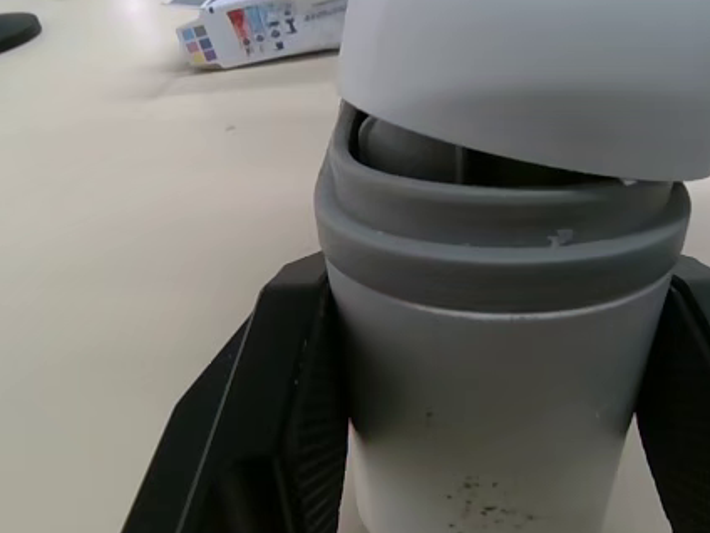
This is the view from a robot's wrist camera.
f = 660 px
<question>Guess how far the spot at 382,210 is from the lens. Reply in plain English.</question>
<answer>From where the picture was taken, the spot at 382,210 is about 6.5 cm away.</answer>
<question>What is the depth value of the spot at 491,232? Reply in plain English.</question>
<answer>Relative to the camera, the spot at 491,232 sits at a depth of 6.1 cm.</answer>
<question>The spot at 513,371 is less than 3 cm from camera, true? True or false?</question>
<answer>false</answer>
